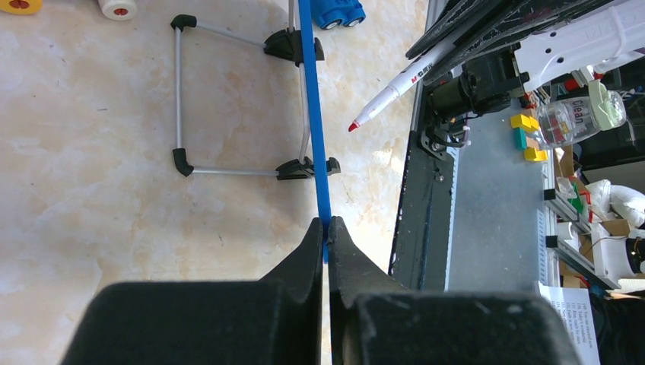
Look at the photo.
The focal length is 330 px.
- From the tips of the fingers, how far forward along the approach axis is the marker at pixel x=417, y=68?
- 3.2 inches
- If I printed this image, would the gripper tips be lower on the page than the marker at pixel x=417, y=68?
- yes
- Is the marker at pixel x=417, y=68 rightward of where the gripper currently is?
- yes
